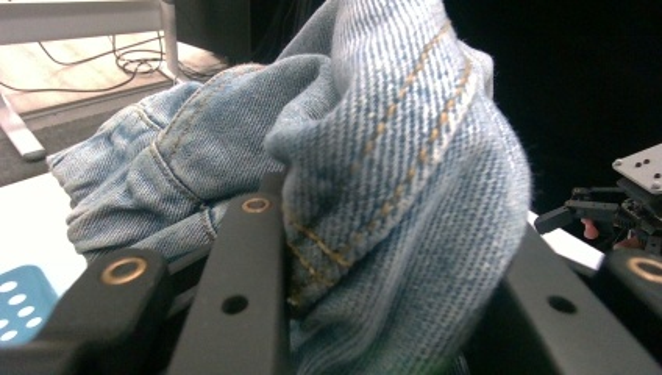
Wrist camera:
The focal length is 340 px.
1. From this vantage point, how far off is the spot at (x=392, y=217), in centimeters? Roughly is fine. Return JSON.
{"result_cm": 6}
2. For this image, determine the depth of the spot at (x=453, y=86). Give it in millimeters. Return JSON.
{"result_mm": 63}
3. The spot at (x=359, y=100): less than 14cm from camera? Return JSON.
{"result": true}
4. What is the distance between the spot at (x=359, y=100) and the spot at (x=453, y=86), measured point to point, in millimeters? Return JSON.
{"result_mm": 18}
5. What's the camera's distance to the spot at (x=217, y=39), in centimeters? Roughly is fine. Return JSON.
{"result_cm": 185}
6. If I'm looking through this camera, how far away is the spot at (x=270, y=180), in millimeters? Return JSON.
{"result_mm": 96}
